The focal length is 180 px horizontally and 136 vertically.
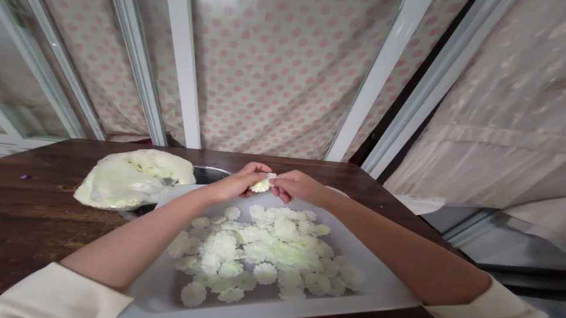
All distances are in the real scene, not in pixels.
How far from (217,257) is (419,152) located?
82.7 centimetres

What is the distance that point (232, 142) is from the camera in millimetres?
822

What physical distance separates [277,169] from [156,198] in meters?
0.425

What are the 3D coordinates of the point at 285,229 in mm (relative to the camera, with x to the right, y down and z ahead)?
(5, 173, 326)

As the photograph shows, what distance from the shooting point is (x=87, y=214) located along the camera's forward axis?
0.294 metres

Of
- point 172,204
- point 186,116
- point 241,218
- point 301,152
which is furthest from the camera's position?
point 301,152

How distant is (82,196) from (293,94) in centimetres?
73.8

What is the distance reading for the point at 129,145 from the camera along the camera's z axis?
2.388 feet

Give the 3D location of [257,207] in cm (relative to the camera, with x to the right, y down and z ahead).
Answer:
(-5.5, 14.0, 38.0)

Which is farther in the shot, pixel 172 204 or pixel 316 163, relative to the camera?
pixel 316 163

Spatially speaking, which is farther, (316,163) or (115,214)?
(316,163)

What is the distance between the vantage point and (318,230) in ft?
1.204

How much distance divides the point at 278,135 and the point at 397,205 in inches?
20.56

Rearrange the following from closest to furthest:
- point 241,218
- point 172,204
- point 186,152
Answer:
point 172,204
point 241,218
point 186,152

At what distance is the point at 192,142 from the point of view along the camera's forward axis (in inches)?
28.36

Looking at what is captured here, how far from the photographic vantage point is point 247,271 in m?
0.249

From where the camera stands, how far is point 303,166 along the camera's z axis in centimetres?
73.2

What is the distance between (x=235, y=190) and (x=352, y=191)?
1.400ft

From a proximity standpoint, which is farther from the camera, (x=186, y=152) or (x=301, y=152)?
(x=301, y=152)

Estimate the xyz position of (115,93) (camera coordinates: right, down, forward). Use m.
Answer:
(-0.616, -0.325, 0.636)

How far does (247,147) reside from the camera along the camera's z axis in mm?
844

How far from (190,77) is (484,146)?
107.8cm

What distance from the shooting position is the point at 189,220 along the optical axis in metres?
0.213
